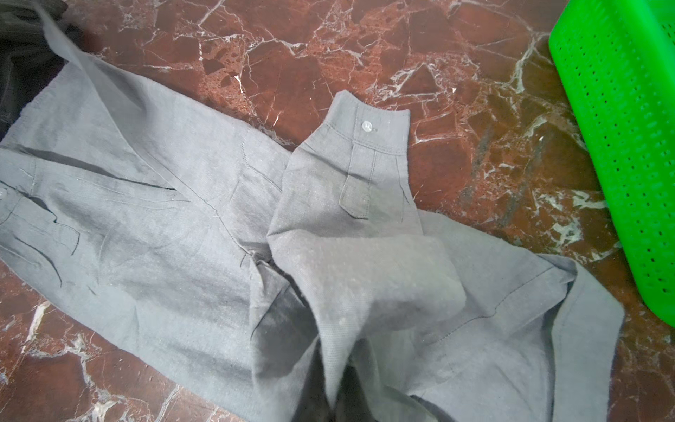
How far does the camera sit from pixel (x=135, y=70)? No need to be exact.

32 cm

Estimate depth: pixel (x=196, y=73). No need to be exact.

31 cm

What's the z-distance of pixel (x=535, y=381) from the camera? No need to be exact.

19 cm

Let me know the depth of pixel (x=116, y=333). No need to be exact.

23 cm

